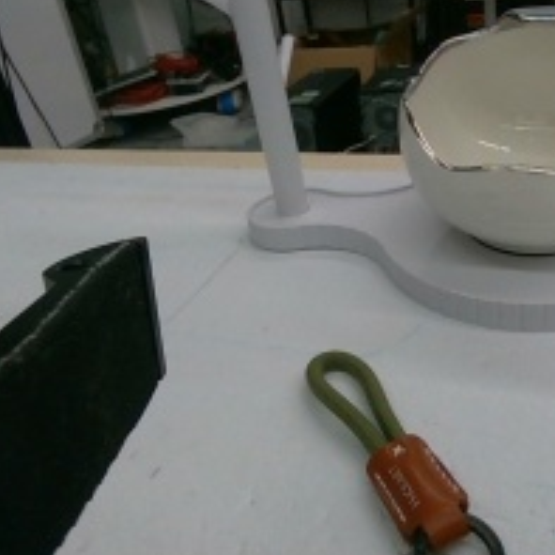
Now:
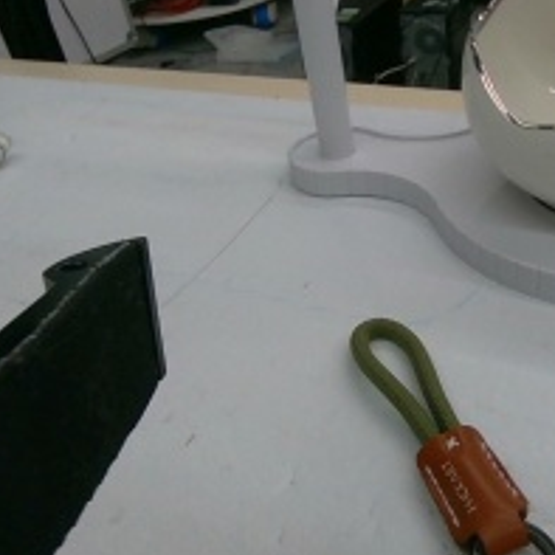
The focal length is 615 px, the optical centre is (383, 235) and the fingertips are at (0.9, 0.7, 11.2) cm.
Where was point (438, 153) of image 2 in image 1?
[385, 206]
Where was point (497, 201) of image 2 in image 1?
[441, 244]
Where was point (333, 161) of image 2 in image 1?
[289, 218]
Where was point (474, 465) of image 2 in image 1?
[419, 468]
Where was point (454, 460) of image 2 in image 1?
[400, 465]
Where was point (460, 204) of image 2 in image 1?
[406, 248]
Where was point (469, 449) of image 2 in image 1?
[413, 454]
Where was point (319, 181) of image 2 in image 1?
[276, 236]
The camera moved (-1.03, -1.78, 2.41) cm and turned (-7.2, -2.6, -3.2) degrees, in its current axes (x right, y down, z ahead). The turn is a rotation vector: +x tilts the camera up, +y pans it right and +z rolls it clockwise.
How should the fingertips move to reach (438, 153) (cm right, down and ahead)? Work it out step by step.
Same point in image 1: (385, 206)
Lens distortion: small
Corrected for the turn = (385, 206) rotated by (7.2, 2.6, 3.2) degrees = (417, 129)
Parallax in y = 129 − 153 = -24 px
Pixels from centre = 129 − 235 = -106 px
Depth = (focal length × move down − pixels from centre × move ahead) ÷ parallax = (615 × (-1.78) − (-106) × 2.41) ÷ (-24) = (-1094.7 − (-255.46)) ÷ (-24) = -839.24 ÷ (-24) = 35.0 cm
Right of the camera = (x − centre x) × depth ÷ focal length = (438 − 383) × 35.0 ÷ 615 = 3.1 cm
Down from the camera = (y − centre y) × depth ÷ focal length = (153 − 235) × 35.0 ÷ 615 = -4.7 cm
Offset = (right, down, depth) − fingertips = (3.1, -4.7, 35.0) − (0.9, 0.7, 11.2) = (2.2, -5.4, 23.8) cm
Is that point where the fingertips would close? no
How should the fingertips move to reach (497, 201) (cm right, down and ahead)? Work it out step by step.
Same point in image 1: (441, 244)
Lens distortion: small
Corrected for the turn = (441, 244) rotated by (7.2, 2.6, 3.2) degrees = (471, 170)
Parallax in y = 170 − 201 = -31 px
Pixels from centre = 170 − 235 = -65 px
Depth = (focal length × move down − pixels from centre × move ahead) ÷ parallax = (615 × (-1.78) − (-65) × 2.41) ÷ (-31) = (-1094.7 − (-156.65)) ÷ (-31) = -938.05 ÷ (-31) = 30.3 cm
Right of the camera = (x − centre x) × depth ÷ focal length = (497 − 383) × 30.3 ÷ 615 = 5.6 cm
Down from the camera = (y − centre y) × depth ÷ focal length = (201 − 235) × 30.3 ÷ 615 = -1.7 cm
Offset = (right, down, depth) − fingertips = (5.6, -1.7, 30.3) − (0.9, 0.7, 11.2) = (4.7, -2.4, 19.1) cm
Is that point where the fingertips would close? no
